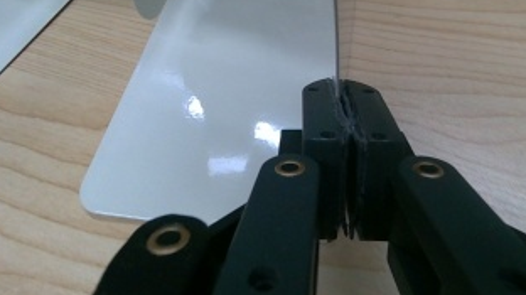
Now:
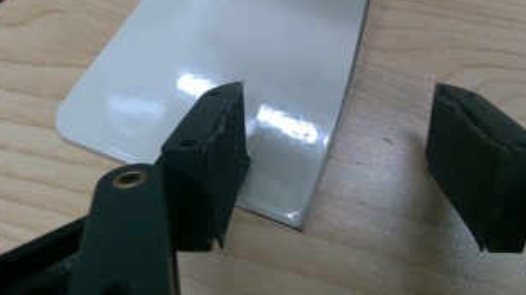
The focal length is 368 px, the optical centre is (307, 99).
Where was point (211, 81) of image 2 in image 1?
hidden
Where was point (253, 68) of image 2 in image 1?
hidden
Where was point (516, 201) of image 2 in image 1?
on the gripper
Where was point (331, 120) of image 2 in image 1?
hidden
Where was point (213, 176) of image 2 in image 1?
on the gripper
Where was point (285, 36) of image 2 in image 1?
hidden
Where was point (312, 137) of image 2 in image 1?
hidden
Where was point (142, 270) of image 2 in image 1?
on the gripper
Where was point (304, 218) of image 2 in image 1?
out of view
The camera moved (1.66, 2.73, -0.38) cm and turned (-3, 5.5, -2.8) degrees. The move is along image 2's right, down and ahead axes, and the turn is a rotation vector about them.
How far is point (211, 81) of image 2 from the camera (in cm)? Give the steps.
In image 1: hidden, so can't triangulate
Estimated depth ≈ 12.1 cm
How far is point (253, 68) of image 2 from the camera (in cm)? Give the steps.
In image 1: hidden, so can't triangulate
Estimated depth ≈ 12.3 cm
